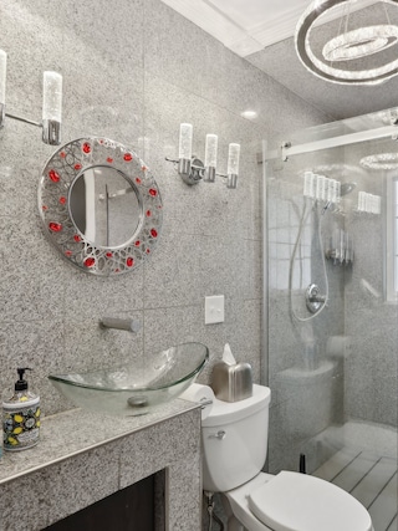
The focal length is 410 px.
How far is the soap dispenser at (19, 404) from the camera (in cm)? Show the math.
Edges: (21, 367), (21, 450)
Physical size ≈ 21.6 cm
Size in pixels = 450 − 367 = 83 px
Depth = focal length × physical size ÷ size in pixels = 410 × 21.6 ÷ 83 = 106.7 cm
